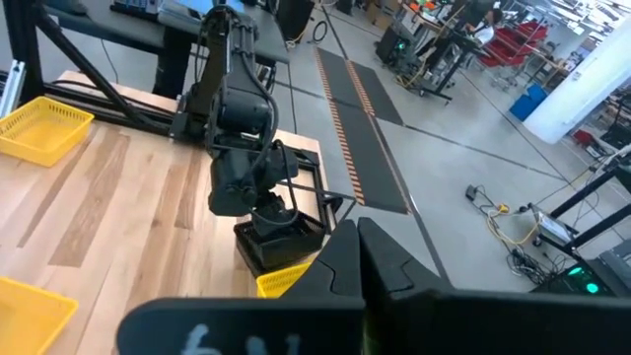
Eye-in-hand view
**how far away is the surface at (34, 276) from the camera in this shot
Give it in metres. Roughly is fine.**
That's 0.51 m.

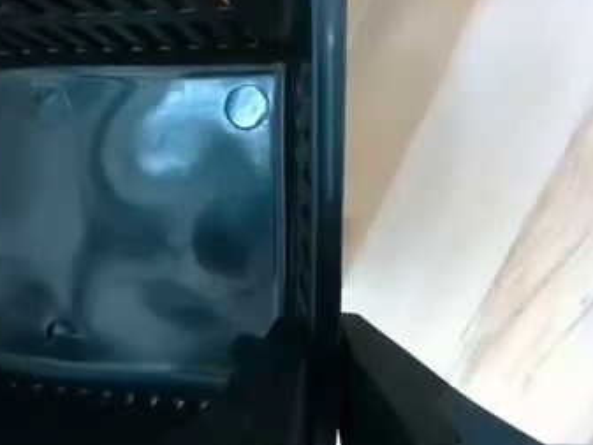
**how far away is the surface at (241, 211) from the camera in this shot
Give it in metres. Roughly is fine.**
That's 0.18 m.

